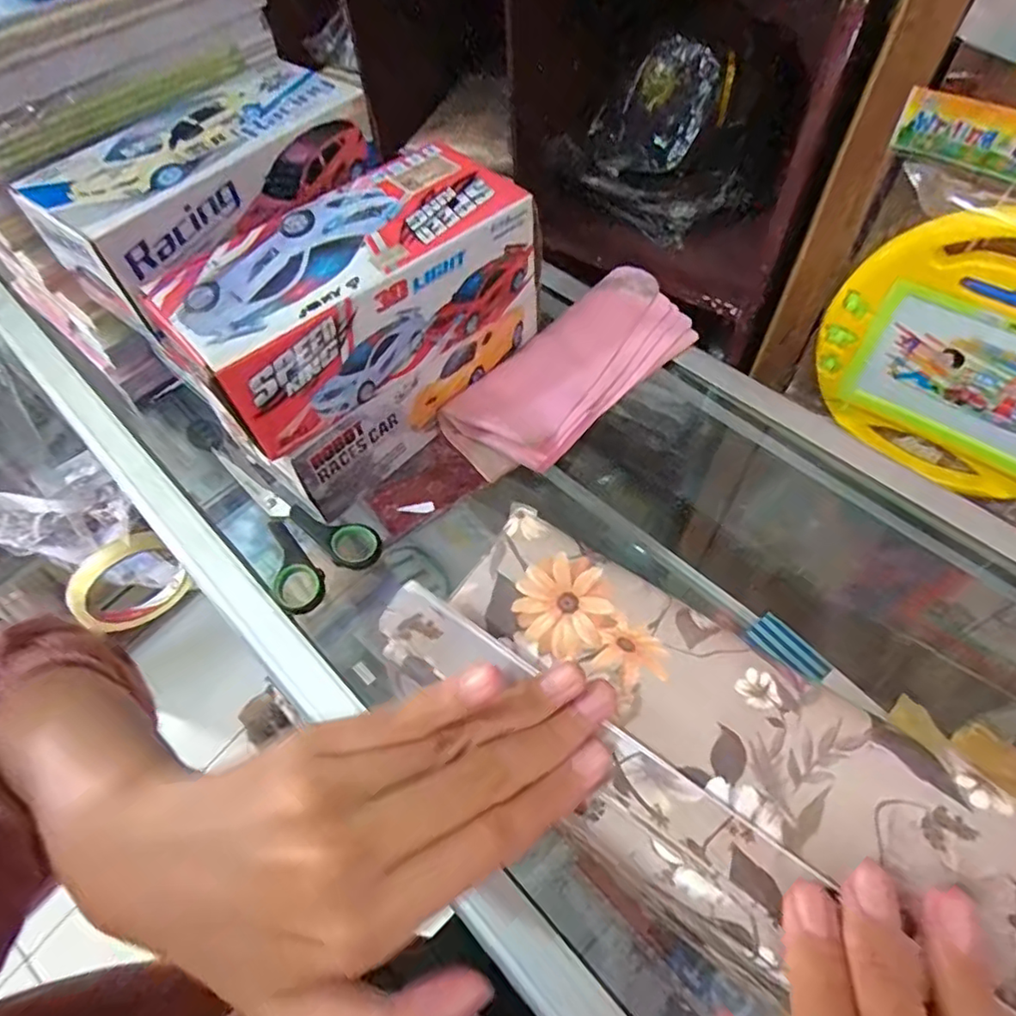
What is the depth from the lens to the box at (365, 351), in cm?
38.5
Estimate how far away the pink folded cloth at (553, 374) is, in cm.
45.1
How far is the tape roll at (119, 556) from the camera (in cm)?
48.7
